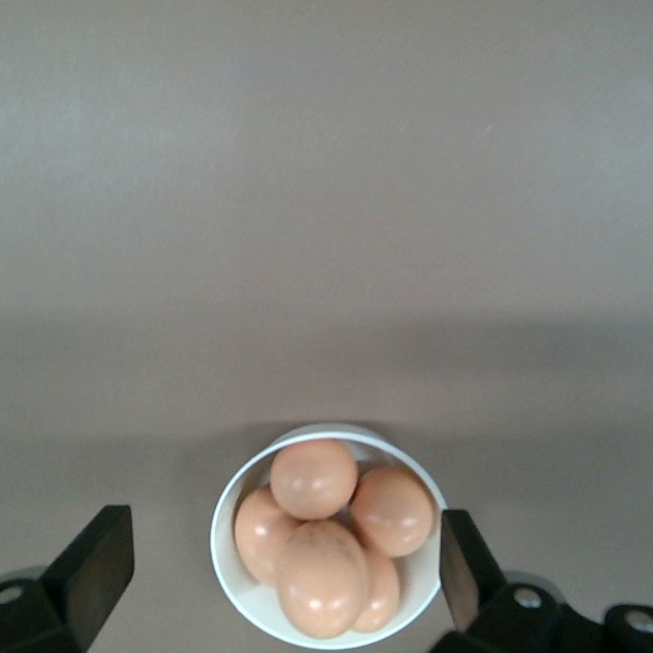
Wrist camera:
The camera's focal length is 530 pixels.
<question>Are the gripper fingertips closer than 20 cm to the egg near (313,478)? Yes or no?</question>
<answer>yes</answer>
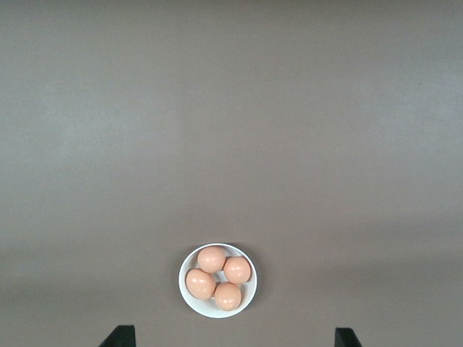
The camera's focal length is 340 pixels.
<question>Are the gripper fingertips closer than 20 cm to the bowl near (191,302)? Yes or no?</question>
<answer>no</answer>
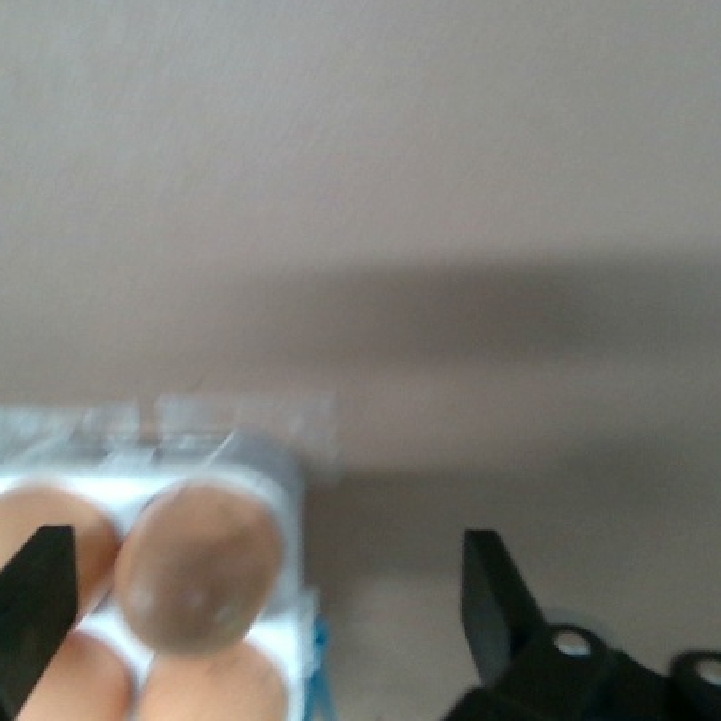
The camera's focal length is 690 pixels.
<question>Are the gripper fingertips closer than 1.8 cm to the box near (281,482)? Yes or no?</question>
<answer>no</answer>
